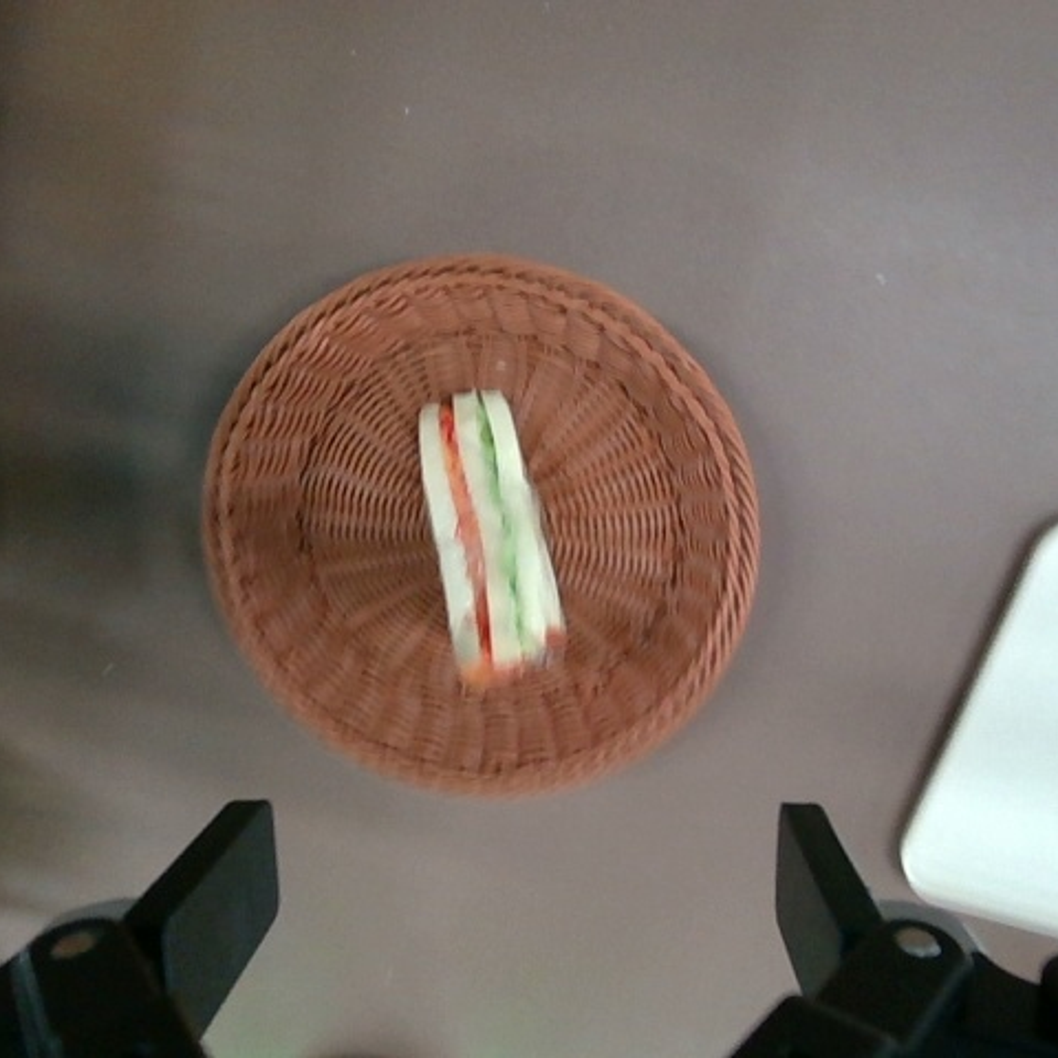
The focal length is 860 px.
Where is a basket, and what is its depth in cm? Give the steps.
Location: (325, 444)
Endpoints: (206, 543), (756, 509)
Size in the image = sqrt((756 - 206)**2 + (543 - 509)**2) = 551 px
True size ~ 29.5 cm
Distance from the camera = focal length * true size / size in the image = 860 * 29.5 / 551 = 46.0 cm
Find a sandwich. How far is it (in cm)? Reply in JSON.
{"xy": [486, 560], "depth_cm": 40.8}
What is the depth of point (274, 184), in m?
0.457
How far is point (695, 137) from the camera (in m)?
0.447
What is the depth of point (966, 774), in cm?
53.8
